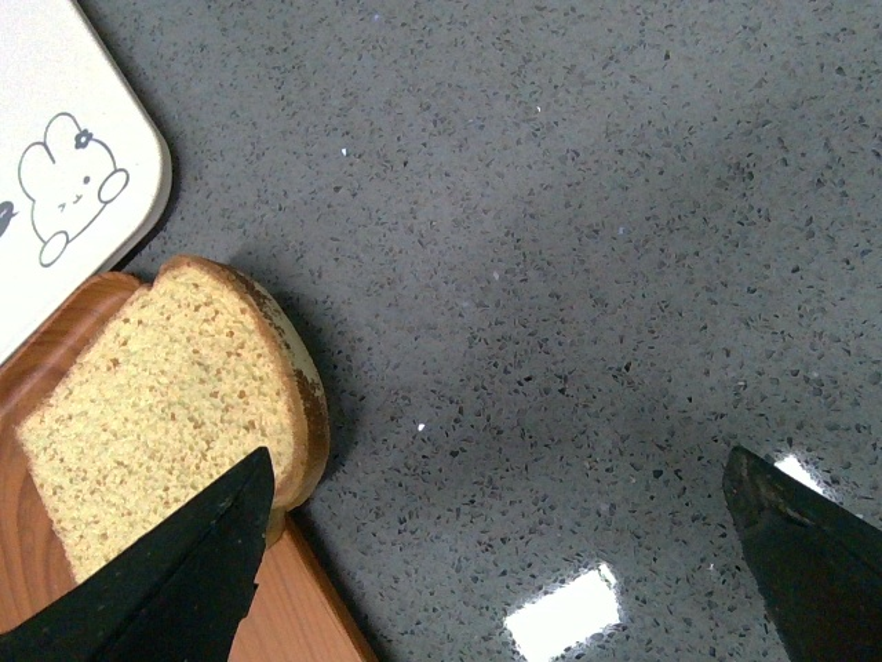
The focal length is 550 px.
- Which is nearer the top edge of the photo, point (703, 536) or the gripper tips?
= the gripper tips
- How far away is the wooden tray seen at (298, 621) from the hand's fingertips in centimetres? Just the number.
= 14.7
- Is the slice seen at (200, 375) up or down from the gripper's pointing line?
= down
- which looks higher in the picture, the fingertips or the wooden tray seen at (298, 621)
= the fingertips
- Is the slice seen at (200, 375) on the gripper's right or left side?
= left
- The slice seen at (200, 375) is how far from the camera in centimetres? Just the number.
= 19.3
